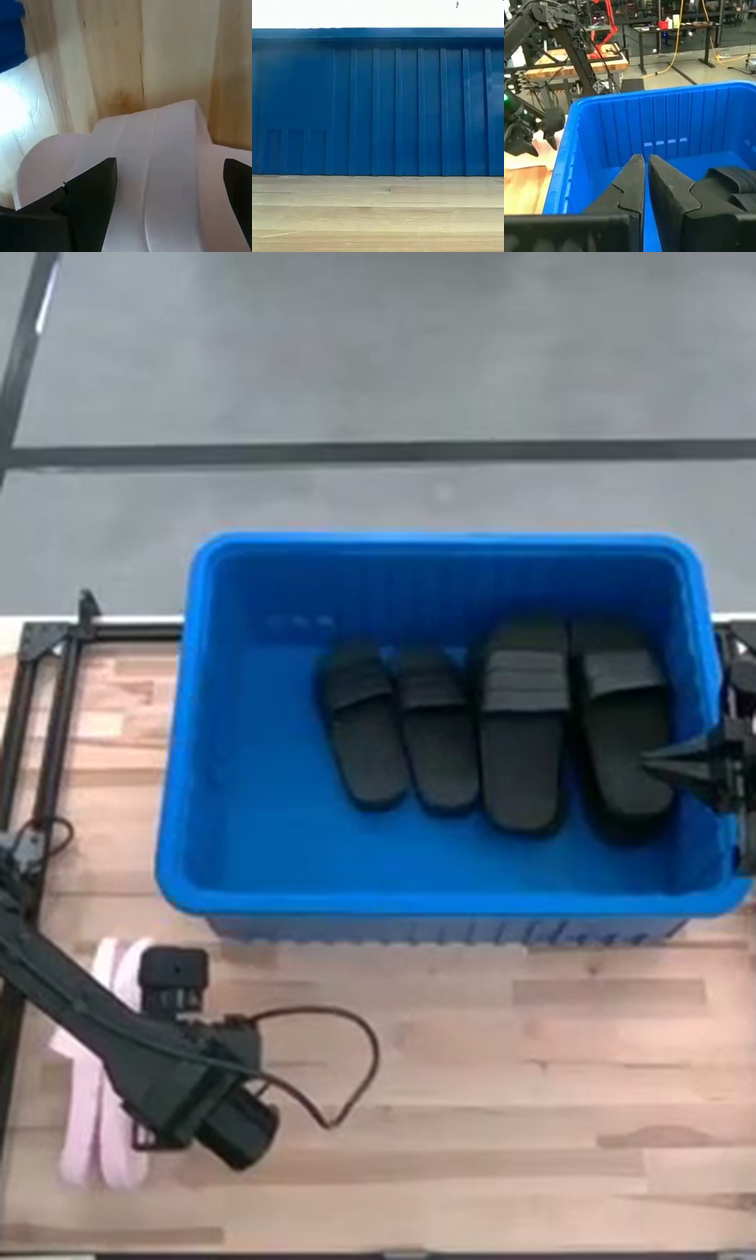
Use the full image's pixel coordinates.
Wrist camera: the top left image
Q1. How far from the tips of my gripper is the smooth pale pink slide seen at (162,174) in cm? Answer in JSON.
A1. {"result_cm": 0.5}

